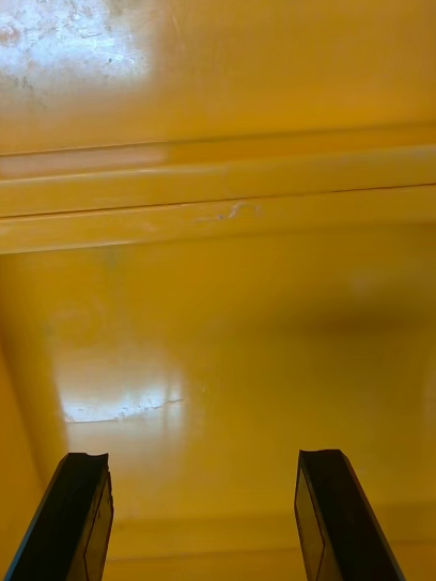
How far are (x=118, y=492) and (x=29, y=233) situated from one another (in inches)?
8.62

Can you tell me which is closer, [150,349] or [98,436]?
[150,349]

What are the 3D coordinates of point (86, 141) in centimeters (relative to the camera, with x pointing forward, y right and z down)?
(21.2, -6.8, -7.7)

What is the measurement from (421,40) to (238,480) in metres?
0.288

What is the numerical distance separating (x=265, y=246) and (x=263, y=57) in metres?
0.096

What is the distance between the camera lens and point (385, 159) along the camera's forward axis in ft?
0.514

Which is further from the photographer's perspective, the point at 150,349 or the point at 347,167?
the point at 150,349

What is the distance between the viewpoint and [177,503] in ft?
1.019

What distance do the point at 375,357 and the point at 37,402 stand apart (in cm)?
21.8

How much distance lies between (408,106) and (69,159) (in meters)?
0.170

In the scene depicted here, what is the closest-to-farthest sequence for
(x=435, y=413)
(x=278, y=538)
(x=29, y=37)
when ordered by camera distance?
(x=29, y=37)
(x=435, y=413)
(x=278, y=538)

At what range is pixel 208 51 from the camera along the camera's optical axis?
197 millimetres

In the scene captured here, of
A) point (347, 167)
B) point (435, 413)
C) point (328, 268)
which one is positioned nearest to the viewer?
point (347, 167)

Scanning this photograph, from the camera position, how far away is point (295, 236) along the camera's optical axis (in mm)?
234

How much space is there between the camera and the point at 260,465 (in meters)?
0.298

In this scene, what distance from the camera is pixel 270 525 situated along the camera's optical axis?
32.1 cm

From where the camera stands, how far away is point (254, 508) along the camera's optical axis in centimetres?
31.4

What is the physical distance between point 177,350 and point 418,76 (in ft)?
0.649

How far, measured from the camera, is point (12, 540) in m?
0.269

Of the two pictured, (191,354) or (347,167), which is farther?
(191,354)

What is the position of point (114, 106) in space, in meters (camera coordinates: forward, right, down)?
(0.206, -0.052, -0.093)

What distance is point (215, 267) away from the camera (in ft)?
0.787

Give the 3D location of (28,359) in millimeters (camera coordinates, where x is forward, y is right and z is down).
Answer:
(262, -119, 43)
